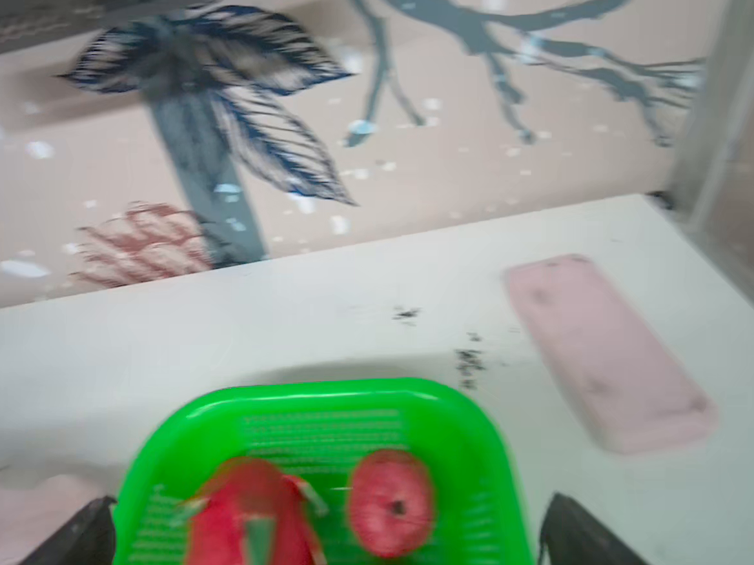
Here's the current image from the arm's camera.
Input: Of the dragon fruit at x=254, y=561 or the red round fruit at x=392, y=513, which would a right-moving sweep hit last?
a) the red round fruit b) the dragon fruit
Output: a) the red round fruit
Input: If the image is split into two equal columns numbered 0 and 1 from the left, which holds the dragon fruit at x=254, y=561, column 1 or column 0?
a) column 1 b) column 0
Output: b) column 0
